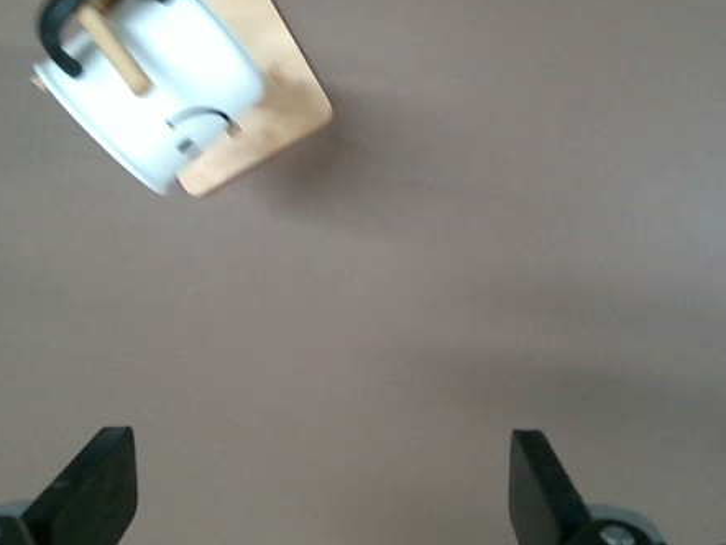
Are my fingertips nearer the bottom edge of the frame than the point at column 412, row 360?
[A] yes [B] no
[A]
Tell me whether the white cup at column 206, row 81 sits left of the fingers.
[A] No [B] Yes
[B]
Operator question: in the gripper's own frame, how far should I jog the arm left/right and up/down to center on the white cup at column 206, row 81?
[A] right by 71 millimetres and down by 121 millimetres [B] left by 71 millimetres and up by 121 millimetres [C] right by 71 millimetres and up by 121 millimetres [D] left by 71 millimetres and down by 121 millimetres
[B]
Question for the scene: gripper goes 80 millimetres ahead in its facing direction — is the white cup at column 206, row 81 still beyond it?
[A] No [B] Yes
[B]
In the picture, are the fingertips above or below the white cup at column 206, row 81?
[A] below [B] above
[A]
